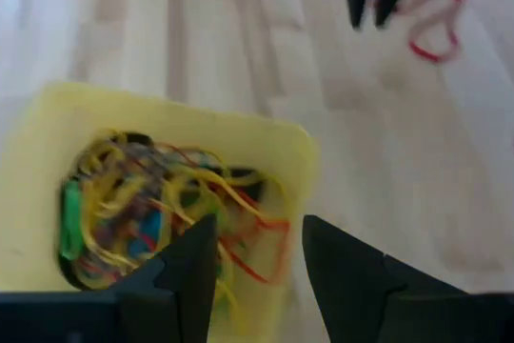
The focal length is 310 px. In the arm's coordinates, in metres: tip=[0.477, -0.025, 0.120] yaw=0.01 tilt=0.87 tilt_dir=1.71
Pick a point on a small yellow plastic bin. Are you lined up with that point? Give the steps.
Small yellow plastic bin: pixel (3, 242)
Spot straight below the gripper: (273, 279)
Gap right in the picture ~ -0.196 m
Gap up in the picture ~ 0.030 m
Picture right, in the arm's axes = (cos(yaw), sin(yaw)) = (cos(0.01), sin(0.01)) = (1.000, 0.010)
Picture up, in the arm's axes = (-sin(yaw), cos(yaw)) = (-0.010, 1.000)
Move = gap right * picture right + gap up * picture up = -0.196 * (1.000, 0.010) + 0.030 * (-0.010, 1.000) = (-0.196, 0.028) m
New position = tip + move = (0.477, -0.025) + (-0.196, 0.028) = (0.281, 0.003) m
Length of the move = sqrt((-0.196)**2 + 0.028**2) = 0.198 m
Lined up (within 0.02 m)? 0.198 >= 0.02, so no
